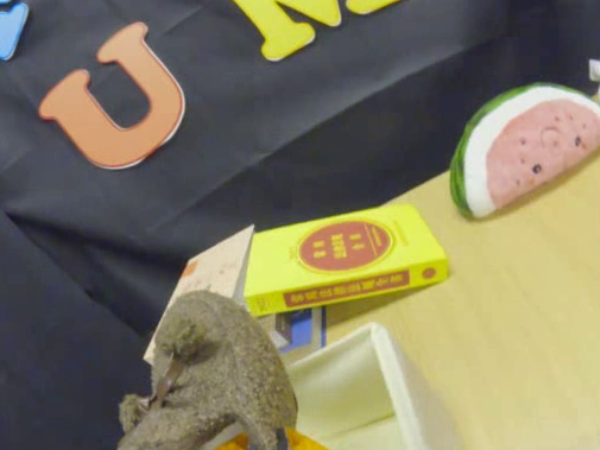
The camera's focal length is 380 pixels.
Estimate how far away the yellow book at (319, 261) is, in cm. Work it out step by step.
Real size ≈ 26.6 cm
Edge pixels: (246, 276), (435, 239)
Size in pixels = sqrt((435 - 246)^2 + (276 - 239)^2) = 193 px
Distance = focal length * real size / size in pixels = 380 * 26.6 / 193 = 52.4 cm
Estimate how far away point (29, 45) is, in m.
0.609
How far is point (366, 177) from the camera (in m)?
0.808
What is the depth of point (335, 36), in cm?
63.5
